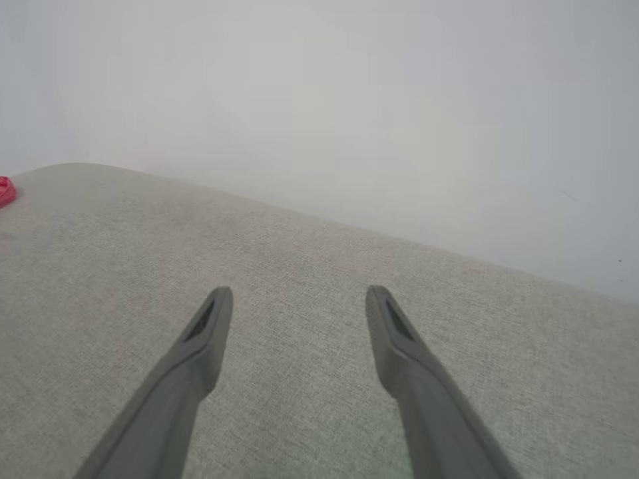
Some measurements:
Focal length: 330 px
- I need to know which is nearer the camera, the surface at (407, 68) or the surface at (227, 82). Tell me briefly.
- Looks like the surface at (407, 68).
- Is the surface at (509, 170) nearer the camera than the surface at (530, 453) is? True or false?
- False.
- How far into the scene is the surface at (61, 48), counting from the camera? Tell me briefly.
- That's 23.0 inches.
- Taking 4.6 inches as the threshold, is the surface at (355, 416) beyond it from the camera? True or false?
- True.
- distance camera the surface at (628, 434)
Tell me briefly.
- I'd estimate 6.7 inches.
